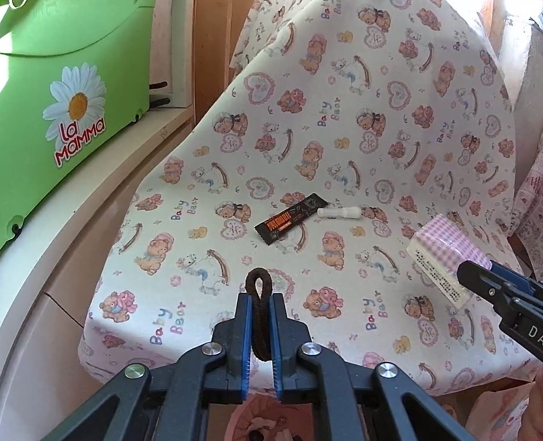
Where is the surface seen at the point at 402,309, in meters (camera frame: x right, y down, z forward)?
(0.120, 0.078, 0.193)

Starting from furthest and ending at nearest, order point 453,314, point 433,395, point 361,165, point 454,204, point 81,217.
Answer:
point 454,204 → point 361,165 → point 81,217 → point 453,314 → point 433,395

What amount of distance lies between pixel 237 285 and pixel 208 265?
0.104 feet

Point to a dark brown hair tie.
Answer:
[259, 306]

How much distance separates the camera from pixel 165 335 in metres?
0.15

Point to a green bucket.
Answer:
(16, 99)

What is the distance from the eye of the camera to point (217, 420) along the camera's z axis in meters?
0.40

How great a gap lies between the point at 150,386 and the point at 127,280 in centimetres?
15.0

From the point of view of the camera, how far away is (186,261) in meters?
0.20

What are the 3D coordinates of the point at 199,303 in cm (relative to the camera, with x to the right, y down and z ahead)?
(-5.5, 6.3, 17.8)

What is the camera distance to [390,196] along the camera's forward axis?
31.5cm

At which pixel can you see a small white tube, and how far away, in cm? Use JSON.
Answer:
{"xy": [339, 212], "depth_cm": 26.8}

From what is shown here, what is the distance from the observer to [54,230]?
0.593 ft

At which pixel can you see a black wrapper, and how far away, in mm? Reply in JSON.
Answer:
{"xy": [290, 223], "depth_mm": 249}

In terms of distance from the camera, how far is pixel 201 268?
202mm

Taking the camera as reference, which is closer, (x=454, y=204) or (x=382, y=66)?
(x=382, y=66)

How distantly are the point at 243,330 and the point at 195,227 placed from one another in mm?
168

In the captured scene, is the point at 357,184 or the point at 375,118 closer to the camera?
the point at 375,118

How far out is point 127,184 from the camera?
301 millimetres

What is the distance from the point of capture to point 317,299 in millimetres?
195
